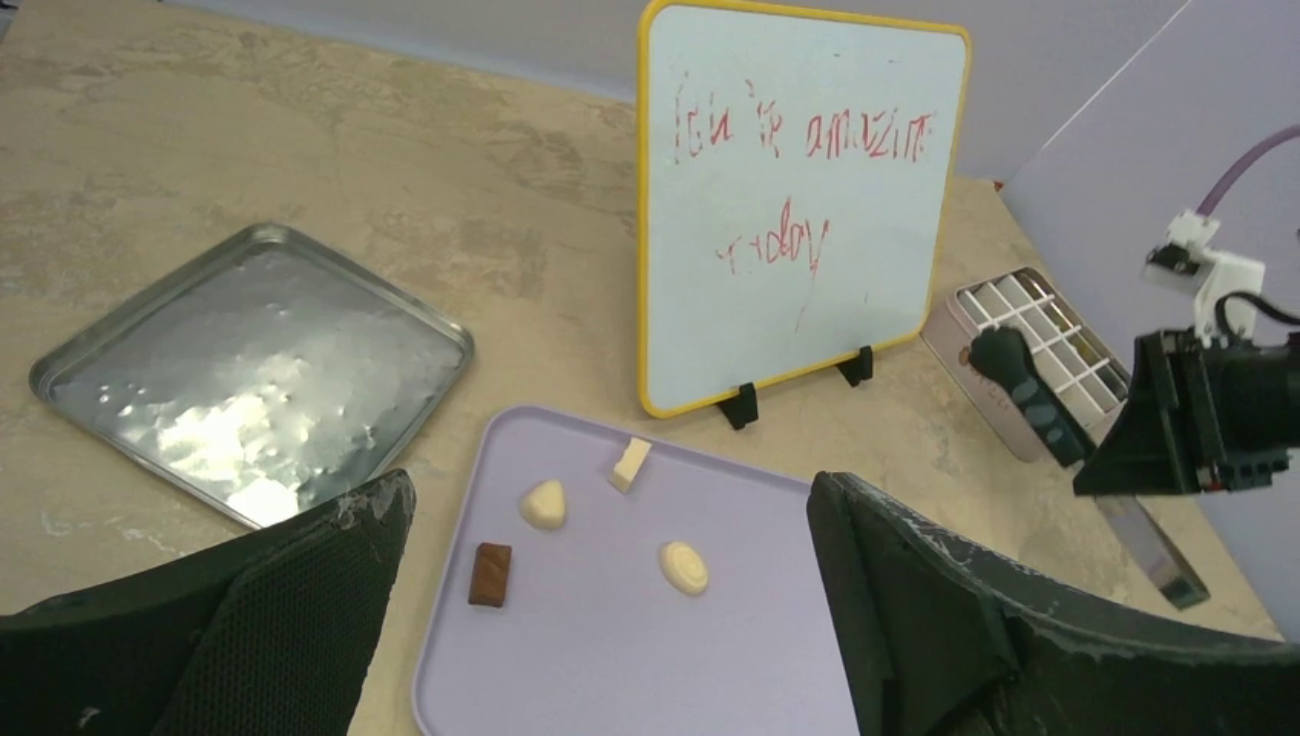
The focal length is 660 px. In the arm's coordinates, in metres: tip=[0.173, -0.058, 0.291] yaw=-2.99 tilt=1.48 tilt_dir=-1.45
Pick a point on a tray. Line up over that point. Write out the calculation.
Tray: at (264, 376)
Spot straight below the gripper: (468, 707)
Offset right in the picture ~ -0.162 m
Offset up in the picture ~ 0.180 m
Picture right, in the arm's axes = (cos(yaw), sin(yaw)) = (cos(-2.99), sin(-2.99)) = (-0.989, -0.151)
Picture up, in the arm's axes = (-sin(yaw), cos(yaw)) = (0.151, -0.989)
Move = offset right * picture right + offset up * picture up = -0.162 * (-0.989, -0.151) + 0.180 * (0.151, -0.989) = (0.187, -0.154) m
Goal = tip + move = (0.173, -0.058) + (0.187, -0.154) = (0.360, -0.212) m
Distance to move = sqrt(0.187**2 + (-0.154)**2) = 0.242 m
Lined up already (within 0.02 m)? 0.242 >= 0.02, so no
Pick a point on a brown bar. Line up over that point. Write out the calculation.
Brown bar: at (489, 578)
Spot straight below the gripper: (468, 707)
Offset right in the picture ~ -0.001 m
Offset up in the picture ~ 0.067 m
Picture right, in the arm's axes = (cos(yaw), sin(yaw)) = (cos(-2.99), sin(-2.99)) = (-0.989, -0.151)
Picture up, in the arm's axes = (-sin(yaw), cos(yaw)) = (0.151, -0.989)
Move = offset right * picture right + offset up * picture up = -0.001 * (-0.989, -0.151) + 0.067 * (0.151, -0.989) = (0.011, -0.066) m
Goal = tip + move = (0.173, -0.058) + (0.011, -0.066) = (0.184, -0.124) m
Distance to move = sqrt(0.011**2 + (-0.066)**2) = 0.067 m
Lined up already (within 0.02 m)? 0.067 >= 0.02, so no
